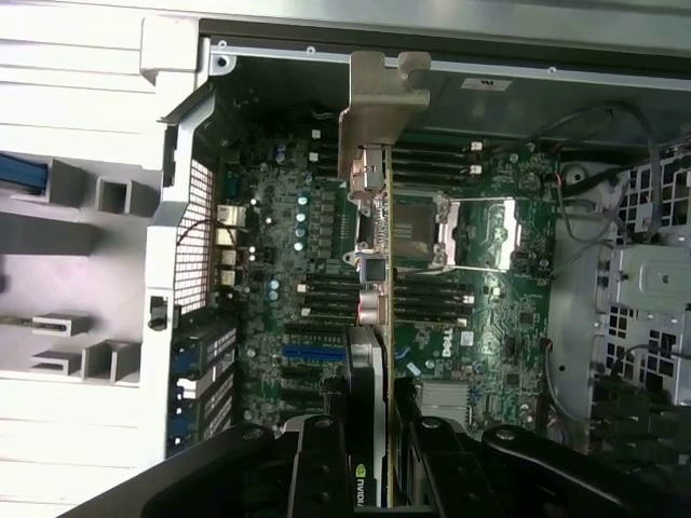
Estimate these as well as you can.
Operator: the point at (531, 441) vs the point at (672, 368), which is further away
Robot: the point at (672, 368)
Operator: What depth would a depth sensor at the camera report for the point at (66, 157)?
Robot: about 40.1 cm
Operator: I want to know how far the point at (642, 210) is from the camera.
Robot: about 36.9 cm
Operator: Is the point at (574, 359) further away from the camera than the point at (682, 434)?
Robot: yep
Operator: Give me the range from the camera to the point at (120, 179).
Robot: about 36.2 cm
